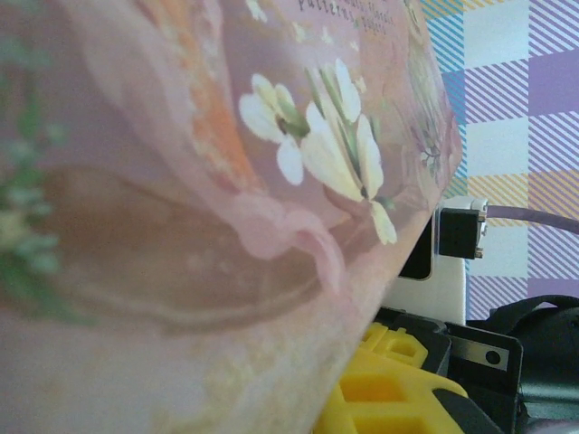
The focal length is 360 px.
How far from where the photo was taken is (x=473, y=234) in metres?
0.160

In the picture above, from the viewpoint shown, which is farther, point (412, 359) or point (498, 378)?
point (498, 378)

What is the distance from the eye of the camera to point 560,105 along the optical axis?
0.532 meters

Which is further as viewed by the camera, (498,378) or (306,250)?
(498,378)

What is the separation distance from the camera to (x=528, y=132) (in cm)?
55.4

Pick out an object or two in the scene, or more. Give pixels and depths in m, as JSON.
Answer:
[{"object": "tin", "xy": [208, 181], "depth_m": 0.050}]

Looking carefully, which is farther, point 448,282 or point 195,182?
point 448,282

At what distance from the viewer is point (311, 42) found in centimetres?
6.5

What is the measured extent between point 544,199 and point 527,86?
7.05 inches

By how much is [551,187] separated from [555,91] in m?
0.145

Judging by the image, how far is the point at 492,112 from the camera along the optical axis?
57.0cm

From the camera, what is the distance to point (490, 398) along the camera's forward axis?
0.158m

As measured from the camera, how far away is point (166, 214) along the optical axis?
0.046 meters

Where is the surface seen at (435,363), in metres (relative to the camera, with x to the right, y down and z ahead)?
(0.057, 0.055, 0.133)

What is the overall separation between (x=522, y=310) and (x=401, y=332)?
0.437ft

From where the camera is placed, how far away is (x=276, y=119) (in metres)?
0.058

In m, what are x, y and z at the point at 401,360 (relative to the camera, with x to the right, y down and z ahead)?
(0.045, 0.055, 0.136)

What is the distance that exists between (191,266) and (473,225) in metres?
0.149
